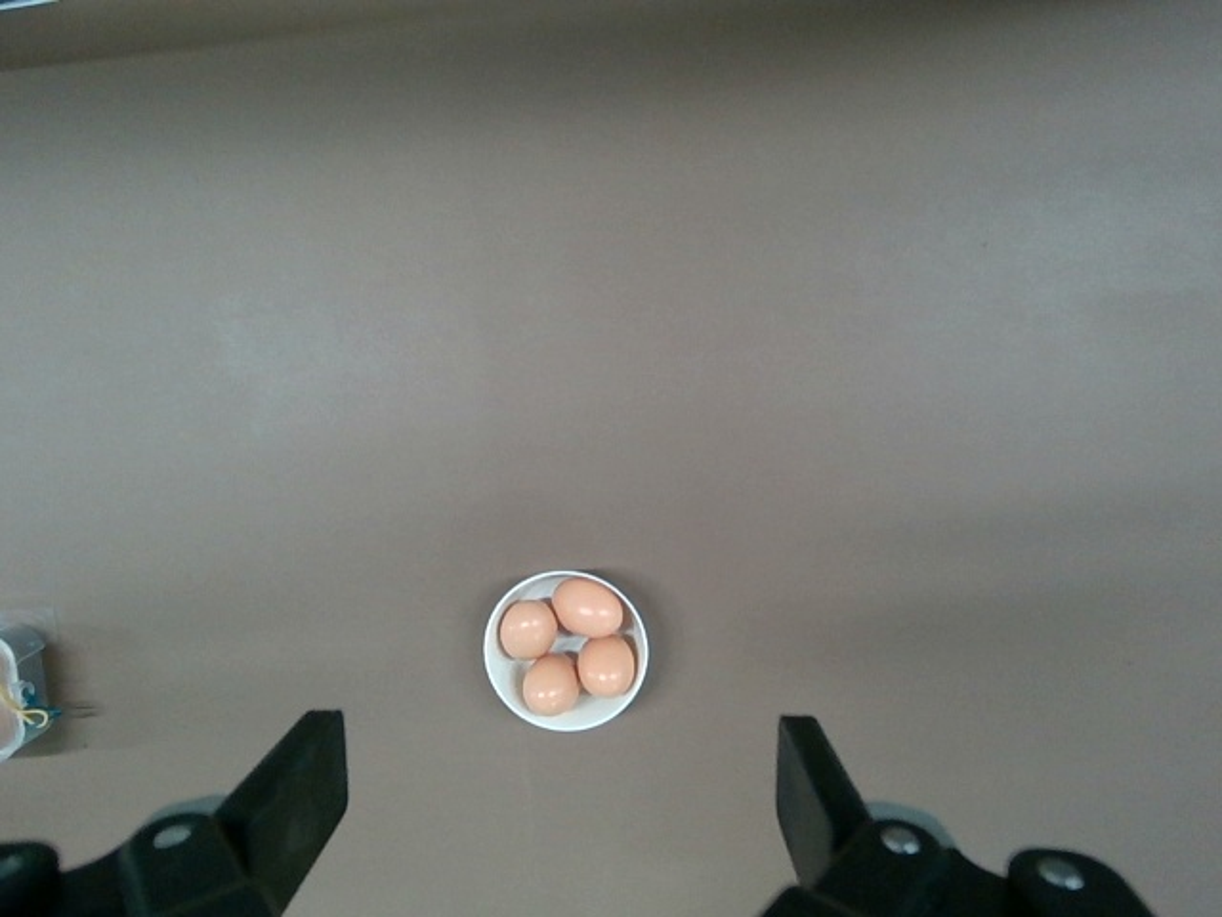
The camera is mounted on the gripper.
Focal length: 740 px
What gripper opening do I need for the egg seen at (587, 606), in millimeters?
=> roughly 51 mm
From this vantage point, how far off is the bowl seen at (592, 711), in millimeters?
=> It's roughly 535 mm from the lens.
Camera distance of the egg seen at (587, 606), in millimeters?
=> About 522 mm.
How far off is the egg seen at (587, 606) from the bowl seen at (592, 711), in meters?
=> I'd say 0.080 m.
